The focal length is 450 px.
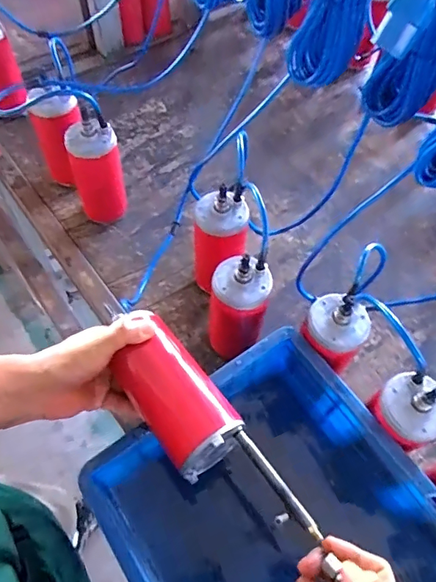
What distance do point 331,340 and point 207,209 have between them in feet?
0.798

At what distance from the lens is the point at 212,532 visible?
0.734m

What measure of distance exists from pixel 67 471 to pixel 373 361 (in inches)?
40.03

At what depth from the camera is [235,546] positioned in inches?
28.26

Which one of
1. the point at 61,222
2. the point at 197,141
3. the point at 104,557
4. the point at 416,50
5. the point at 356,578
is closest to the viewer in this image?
the point at 356,578

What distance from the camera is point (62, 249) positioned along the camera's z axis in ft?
2.502

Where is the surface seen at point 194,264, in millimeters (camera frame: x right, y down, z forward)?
(-40, -45, 761)

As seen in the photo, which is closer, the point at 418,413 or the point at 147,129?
the point at 418,413

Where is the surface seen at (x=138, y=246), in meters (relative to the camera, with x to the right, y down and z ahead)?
(-0.138, -0.077, 0.776)

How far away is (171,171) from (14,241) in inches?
12.43

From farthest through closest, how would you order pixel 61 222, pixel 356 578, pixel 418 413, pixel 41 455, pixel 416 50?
pixel 41 455 > pixel 61 222 > pixel 418 413 > pixel 416 50 > pixel 356 578

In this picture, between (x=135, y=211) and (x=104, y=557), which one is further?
(x=104, y=557)

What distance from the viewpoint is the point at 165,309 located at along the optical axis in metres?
0.723

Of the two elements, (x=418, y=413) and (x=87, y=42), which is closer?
(x=418, y=413)

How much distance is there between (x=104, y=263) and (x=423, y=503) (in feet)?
1.849

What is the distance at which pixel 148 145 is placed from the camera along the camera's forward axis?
907 mm

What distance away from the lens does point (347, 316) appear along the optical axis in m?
0.515

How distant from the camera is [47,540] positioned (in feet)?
1.386

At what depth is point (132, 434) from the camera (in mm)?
483

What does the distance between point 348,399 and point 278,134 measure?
22.50 inches

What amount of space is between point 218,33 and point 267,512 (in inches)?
42.18

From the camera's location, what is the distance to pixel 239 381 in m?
0.551

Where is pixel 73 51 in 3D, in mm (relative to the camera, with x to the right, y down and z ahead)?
(-330, -547, 1022)
